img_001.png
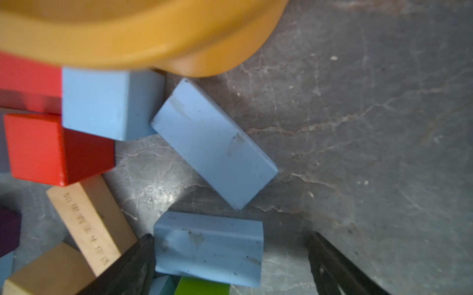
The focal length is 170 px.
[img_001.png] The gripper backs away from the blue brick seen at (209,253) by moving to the right.
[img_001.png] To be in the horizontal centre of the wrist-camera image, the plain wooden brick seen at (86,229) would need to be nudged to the right.
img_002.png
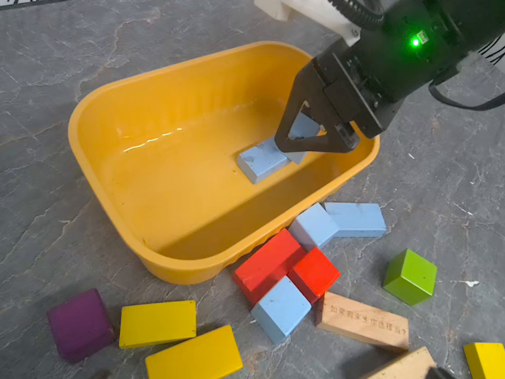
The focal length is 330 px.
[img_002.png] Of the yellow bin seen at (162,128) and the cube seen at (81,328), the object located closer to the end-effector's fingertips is the cube.
